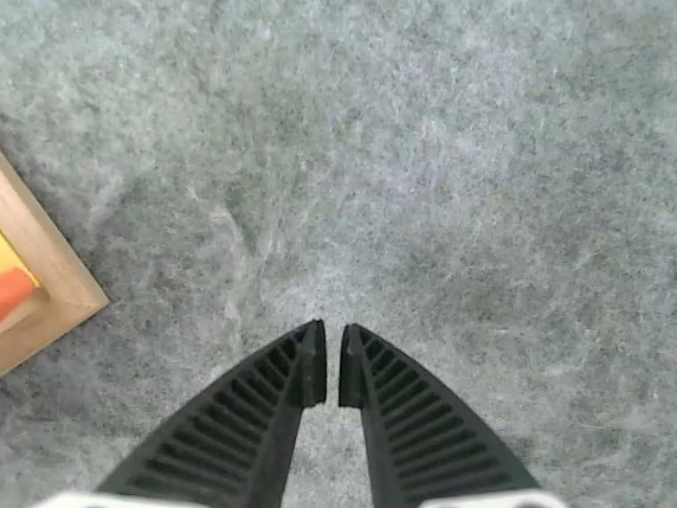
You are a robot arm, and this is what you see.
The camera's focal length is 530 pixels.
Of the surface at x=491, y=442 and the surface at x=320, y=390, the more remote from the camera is the surface at x=320, y=390.
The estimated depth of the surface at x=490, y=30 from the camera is 0.17 meters.
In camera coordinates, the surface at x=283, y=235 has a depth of 0.17 meters.
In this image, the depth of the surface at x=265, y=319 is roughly 0.17 meters.
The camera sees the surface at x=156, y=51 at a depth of 0.17 meters.
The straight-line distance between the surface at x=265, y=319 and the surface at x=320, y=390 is 0.05 meters.
